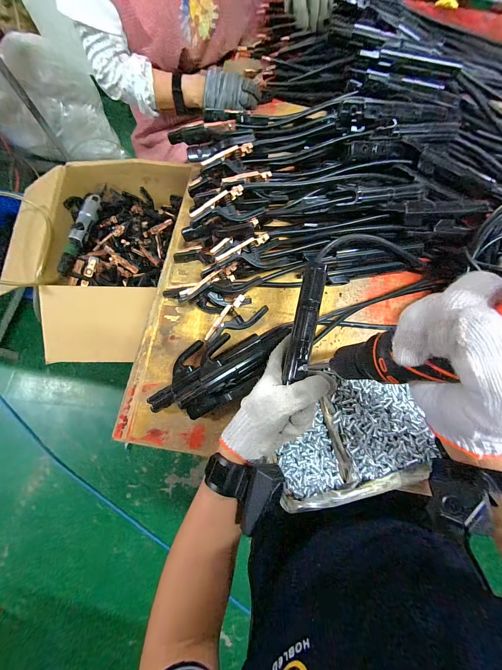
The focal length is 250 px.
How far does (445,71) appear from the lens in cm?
47.7

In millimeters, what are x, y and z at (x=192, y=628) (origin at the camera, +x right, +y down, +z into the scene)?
(-56, 282, 240)

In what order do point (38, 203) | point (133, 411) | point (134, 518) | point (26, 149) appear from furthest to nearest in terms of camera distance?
point (26, 149), point (134, 518), point (38, 203), point (133, 411)

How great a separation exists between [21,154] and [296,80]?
151.4cm

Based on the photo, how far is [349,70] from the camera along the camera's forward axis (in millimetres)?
503

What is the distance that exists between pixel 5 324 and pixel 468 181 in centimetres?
169.0

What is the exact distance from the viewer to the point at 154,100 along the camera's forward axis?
1.796 ft

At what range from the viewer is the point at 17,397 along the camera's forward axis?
3.822 ft

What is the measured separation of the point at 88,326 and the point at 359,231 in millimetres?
638

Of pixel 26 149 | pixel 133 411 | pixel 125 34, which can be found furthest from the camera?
pixel 26 149

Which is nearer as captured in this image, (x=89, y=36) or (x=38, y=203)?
(x=89, y=36)

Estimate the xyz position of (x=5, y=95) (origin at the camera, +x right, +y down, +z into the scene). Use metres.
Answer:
(-1.083, -1.055, 1.097)

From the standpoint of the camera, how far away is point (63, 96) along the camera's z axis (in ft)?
3.98

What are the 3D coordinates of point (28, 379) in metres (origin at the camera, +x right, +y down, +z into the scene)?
(-1.049, 0.210, 1.175)

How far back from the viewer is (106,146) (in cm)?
136.5

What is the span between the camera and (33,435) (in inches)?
45.24

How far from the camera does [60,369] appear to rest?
1174 mm

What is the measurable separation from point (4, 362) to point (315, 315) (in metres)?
1.53

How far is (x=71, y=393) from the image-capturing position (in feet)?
3.87

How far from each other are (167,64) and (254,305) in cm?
58.0

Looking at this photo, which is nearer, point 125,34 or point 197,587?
point 197,587

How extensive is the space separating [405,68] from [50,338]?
2.998 feet

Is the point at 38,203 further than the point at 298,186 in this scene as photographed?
Yes
